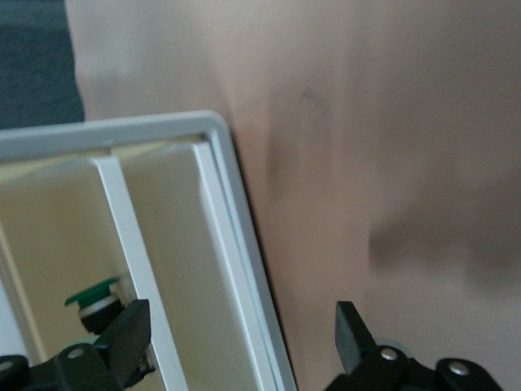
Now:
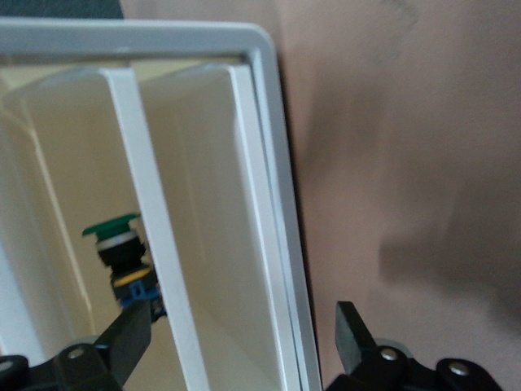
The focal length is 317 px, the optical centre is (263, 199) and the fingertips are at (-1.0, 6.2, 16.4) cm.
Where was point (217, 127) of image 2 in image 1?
[184, 191]
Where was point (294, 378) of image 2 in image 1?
out of view
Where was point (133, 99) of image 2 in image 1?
[119, 178]
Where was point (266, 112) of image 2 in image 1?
[226, 176]
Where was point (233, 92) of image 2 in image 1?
[197, 164]
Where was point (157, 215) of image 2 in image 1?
[143, 273]
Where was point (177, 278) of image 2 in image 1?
[163, 327]
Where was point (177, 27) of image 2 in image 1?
[148, 121]
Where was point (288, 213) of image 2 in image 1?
[251, 250]
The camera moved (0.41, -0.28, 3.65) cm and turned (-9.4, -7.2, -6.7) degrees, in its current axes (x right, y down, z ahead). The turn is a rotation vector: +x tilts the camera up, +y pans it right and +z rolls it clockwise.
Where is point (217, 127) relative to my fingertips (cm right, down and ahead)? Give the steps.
In image 1: (184, 191)
Lens distortion: small
Corrected for the turn = (184, 191) rotated by (9.4, 7.2, 6.7) degrees = (229, 132)
Parallax in x = 229 - 217 = 12 px
Pixels from centre = 229 - 263 = -34 px
Depth = (focal length · move right - pixels from centre · move ahead) / parallax = (317 · 0.41 - (-34) · 3.65) / 12 = (129.97 - (-124.1)) / 12 = 254.07 / 12 = 21.2 cm
Right of the camera = (x - centre x) · depth / focal length = (217 - 263) · 21.2 / 317 = -3.1 cm
Down from the camera = (y - centre y) · depth / focal length = (127 - 199) · 21.2 / 317 = -4.8 cm
From the fingertips = (right, down, depth) - fingertips = (-3.1, -4.8, 21.2) - (-1.0, 6.2, 16.4) = (-2.1, -11.0, 4.8) cm
Is that point where the fingertips would close? no
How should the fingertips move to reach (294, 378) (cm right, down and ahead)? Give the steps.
In image 1: out of view, so can't triangulate
Depth ≈ 22.0 cm
Right of the camera ≈ 2.2 cm
Down from the camera ≈ 12.6 cm
From the fingertips = (right, down, depth) - fingertips = (2.2, 12.6, 22.0) - (-1.0, 6.2, 16.4) = (3.2, 6.4, 5.6) cm
Is that point where the fingertips would close? no
